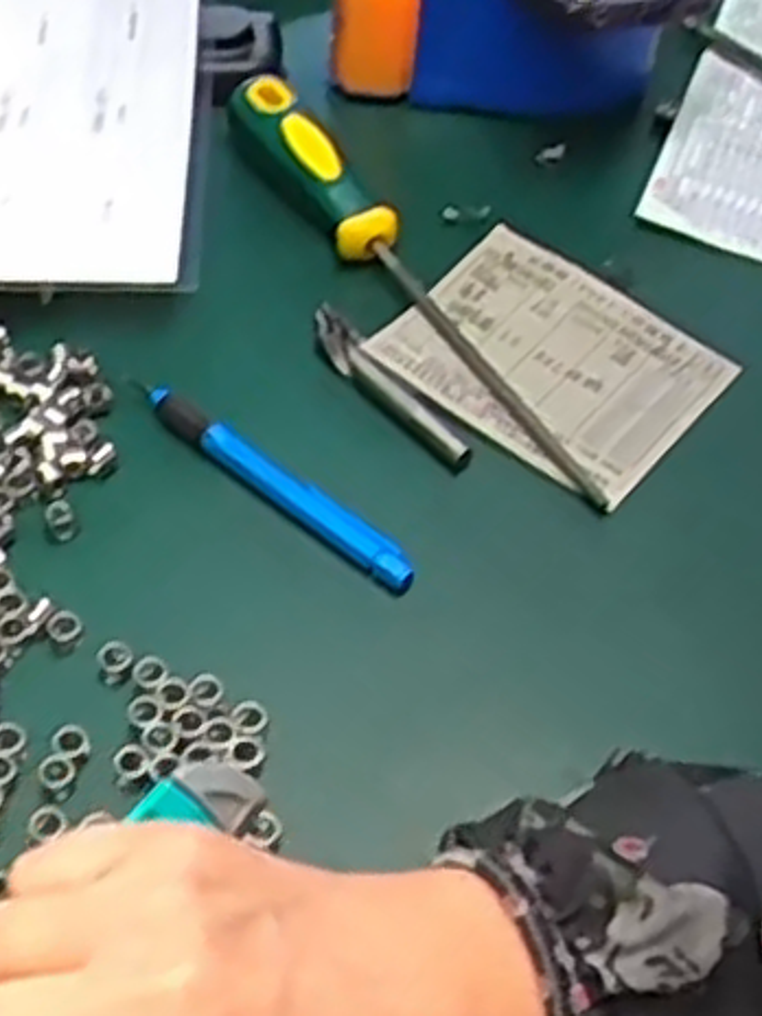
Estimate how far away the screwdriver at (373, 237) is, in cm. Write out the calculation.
Opposite edges: (241, 83), (606, 513)
Physical size across the line of sight ~ 20.9 cm
Apparent size = sqrt((606 - 241)**2 + (513 - 83)**2) = 564 px
Focal length ~ 1380 px
Distance from the camera = focal length * physical size / apparent size = 1380 * 20.9 / 564 = 51.1 cm
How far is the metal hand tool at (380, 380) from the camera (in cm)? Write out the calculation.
Opposite edges: (314, 315), (464, 468)
Physical size across the line of sight ~ 7.6 cm
Apparent size = sqrt((464 - 314)**2 + (468 - 315)**2) = 214 px
Distance from the camera = focal length * physical size / apparent size = 1380 * 7.6 / 214 = 49.0 cm
